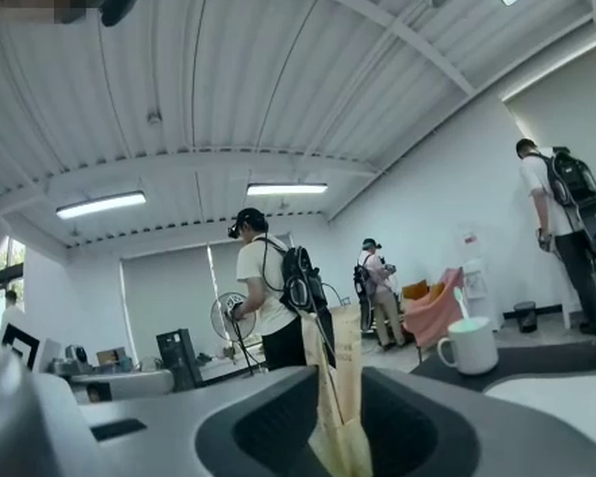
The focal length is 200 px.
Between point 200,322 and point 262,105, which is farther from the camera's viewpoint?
point 200,322

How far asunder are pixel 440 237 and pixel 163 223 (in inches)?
179.60

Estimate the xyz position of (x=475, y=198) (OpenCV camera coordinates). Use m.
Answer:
(2.159, -0.581, 1.925)

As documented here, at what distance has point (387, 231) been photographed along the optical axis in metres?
3.319

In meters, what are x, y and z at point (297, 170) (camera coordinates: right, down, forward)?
(-0.027, -0.930, 2.774)

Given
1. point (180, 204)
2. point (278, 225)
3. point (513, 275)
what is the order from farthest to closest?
point (278, 225) > point (180, 204) > point (513, 275)

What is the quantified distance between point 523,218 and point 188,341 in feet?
15.506

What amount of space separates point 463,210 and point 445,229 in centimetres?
36.5

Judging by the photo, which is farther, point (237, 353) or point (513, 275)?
point (237, 353)

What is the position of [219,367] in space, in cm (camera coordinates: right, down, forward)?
(-147.2, 216.5, 311.5)

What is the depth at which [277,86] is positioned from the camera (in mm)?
1768

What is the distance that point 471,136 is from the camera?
6.176 ft

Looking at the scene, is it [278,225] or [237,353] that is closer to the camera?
[237,353]

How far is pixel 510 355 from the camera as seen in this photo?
0.219 meters

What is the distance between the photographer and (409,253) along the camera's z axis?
292.3 centimetres

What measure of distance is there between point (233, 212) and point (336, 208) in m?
2.154

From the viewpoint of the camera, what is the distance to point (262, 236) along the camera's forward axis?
1.348 metres

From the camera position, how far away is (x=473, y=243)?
176.0 cm

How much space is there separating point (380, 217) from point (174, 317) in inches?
164.49

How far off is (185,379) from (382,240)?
3878mm

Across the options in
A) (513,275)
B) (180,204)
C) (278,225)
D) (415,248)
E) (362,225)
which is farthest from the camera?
(278,225)

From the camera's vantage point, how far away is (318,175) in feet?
11.175

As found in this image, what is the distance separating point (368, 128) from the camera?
2.498 meters
